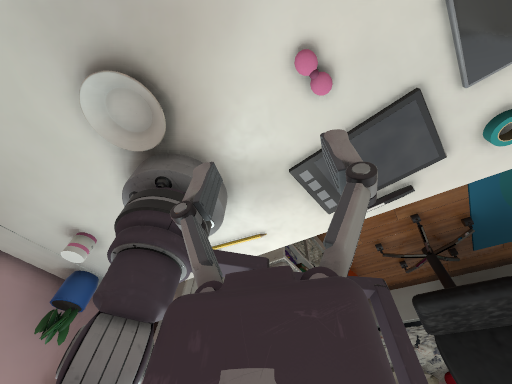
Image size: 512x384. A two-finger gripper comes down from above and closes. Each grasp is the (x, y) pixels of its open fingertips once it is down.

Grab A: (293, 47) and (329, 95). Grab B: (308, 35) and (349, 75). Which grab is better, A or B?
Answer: A

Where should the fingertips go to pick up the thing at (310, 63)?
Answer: [[298, 85], [328, 58]]

